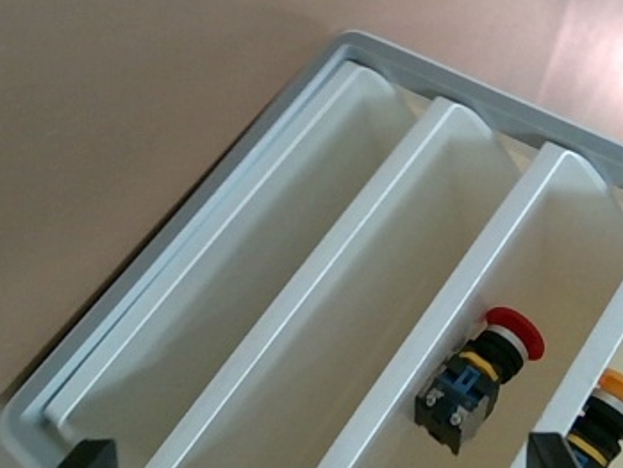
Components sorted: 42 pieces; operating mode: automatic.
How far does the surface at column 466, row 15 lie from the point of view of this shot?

0.522 m

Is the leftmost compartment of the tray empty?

Yes, it is empty.

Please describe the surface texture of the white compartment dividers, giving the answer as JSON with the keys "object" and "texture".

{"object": "white compartment dividers", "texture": "smooth"}

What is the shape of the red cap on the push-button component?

The red cap is round, resembling a mushroom head.

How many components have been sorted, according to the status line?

42 pieces.

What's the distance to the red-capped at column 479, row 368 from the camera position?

0.357 m

